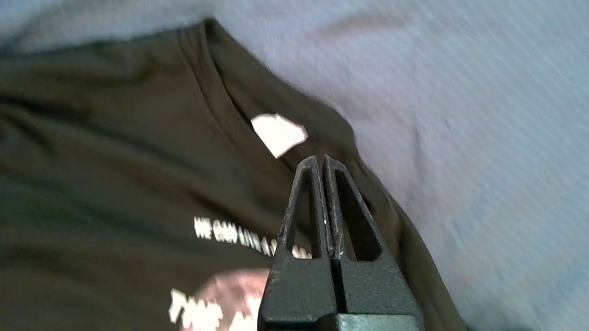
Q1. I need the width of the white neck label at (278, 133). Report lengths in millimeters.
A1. About 26 millimeters.

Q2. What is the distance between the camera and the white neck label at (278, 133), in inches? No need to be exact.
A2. About 8 inches.

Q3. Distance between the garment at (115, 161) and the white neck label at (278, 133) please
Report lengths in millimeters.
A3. About 111 millimeters.

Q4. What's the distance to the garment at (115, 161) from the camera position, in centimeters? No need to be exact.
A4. About 19 centimeters.

